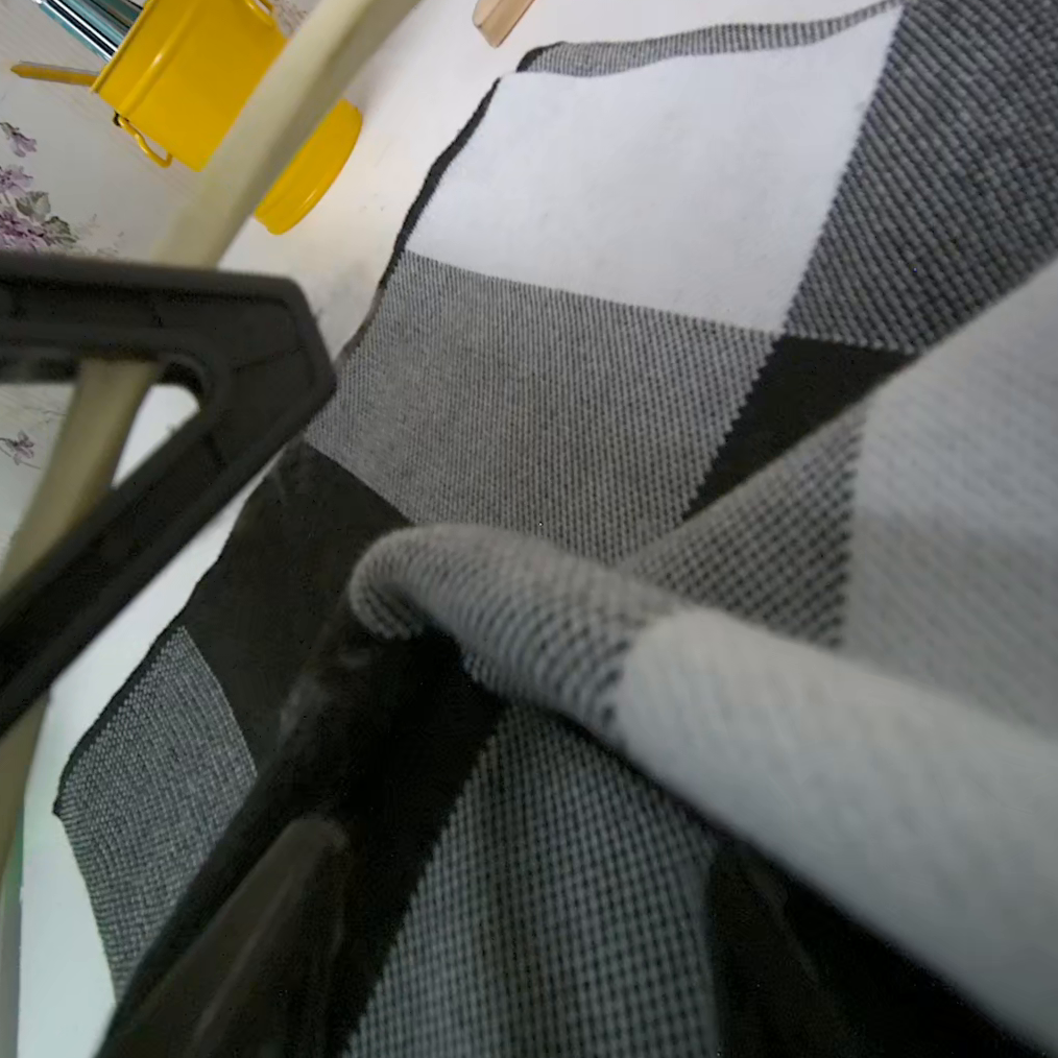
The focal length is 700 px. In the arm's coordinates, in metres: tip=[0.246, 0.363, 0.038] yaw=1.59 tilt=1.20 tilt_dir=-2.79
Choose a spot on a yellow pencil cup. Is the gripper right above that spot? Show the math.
Yellow pencil cup: pixel (197, 53)
Going straight down, the gripper lands at: (626, 886)
Error right in the image ≈ -0.171 m
Error up in the image ≈ 0.354 m
Image right, in the arm's axes = (cos(yaw), sin(yaw)) = (cos(1.59), sin(1.59)) = (-0.019, 1.000)
Image up, in the arm's axes = (-sin(yaw), cos(yaw)) = (-1.000, -0.019)
Move = error right · image right + error up · image up = -0.171 · (-0.019, 1.000) + 0.354 · (-1.000, -0.019) = (-0.351, -0.178) m
Target = tip + move = (0.246, 0.363) + (-0.351, -0.178) = (-0.105, 0.185) m
Distance to move = √((-0.351)² + (-0.178)²) = 0.394 m
Lined up (within 0.02 m)? 0.394 ≥ 0.02, so no
